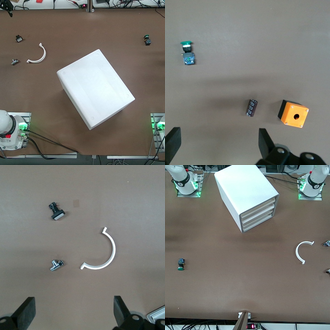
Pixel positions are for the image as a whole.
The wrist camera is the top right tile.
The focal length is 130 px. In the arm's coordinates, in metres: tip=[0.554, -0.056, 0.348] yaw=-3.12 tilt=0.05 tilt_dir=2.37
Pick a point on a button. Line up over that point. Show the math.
Button: at (187, 53)
Where the gripper would land: (222, 84)
Error right in the picture ~ -0.118 m
Error up in the picture ~ 0.117 m
Picture right, in the arm's axes = (cos(yaw), sin(yaw)) = (cos(-3.12), sin(-3.12)) = (-1.000, -0.022)
Picture up, in the arm's axes = (-sin(yaw), cos(yaw)) = (0.022, -1.000)
Move = error right * picture right + error up * picture up = -0.118 * (-1.000, -0.022) + 0.117 * (0.022, -1.000) = (0.121, -0.114) m
New position = tip + move = (0.554, -0.056) + (0.121, -0.114) = (0.675, -0.170) m
Length of the move = sqrt(0.121**2 + (-0.114)**2) = 0.166 m
Lined up already (within 0.02 m)? 0.166 >= 0.02, so no
